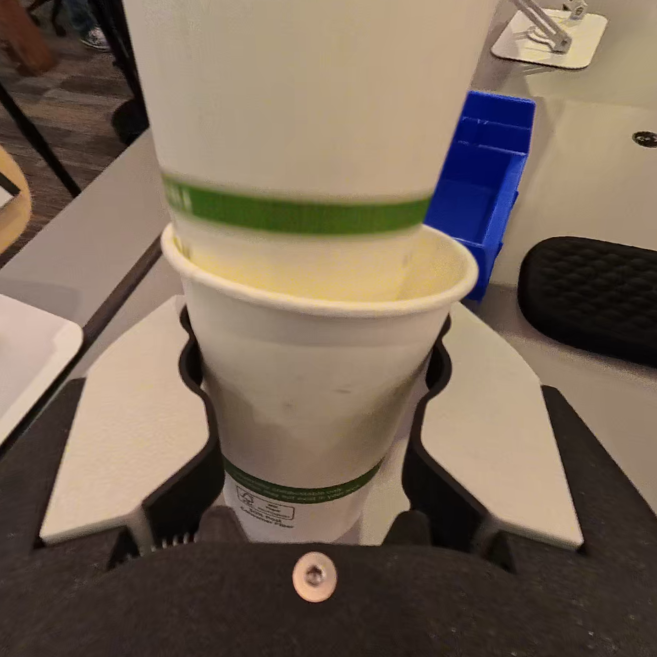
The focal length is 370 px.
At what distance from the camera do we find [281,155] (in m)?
0.061

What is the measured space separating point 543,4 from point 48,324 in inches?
41.52

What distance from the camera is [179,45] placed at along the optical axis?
55 mm

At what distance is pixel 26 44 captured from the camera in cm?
209.4

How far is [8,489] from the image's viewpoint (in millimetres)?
62

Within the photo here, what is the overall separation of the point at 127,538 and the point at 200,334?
4.8 centimetres

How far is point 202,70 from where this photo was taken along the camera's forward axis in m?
0.056

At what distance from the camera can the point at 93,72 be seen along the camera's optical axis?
219.6cm

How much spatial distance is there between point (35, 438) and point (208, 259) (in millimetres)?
48

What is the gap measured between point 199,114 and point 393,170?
35 millimetres

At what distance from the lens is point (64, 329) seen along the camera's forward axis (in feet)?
1.230

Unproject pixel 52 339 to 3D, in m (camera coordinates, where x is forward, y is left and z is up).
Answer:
(0.370, 0.281, -0.009)

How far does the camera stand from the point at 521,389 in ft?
0.290

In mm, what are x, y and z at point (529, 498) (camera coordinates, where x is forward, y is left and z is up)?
(65, -34, -29)

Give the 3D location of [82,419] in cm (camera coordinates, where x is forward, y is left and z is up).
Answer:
(7.5, 5.1, -1.8)

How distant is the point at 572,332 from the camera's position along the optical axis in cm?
33.4

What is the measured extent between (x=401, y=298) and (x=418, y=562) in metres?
0.087
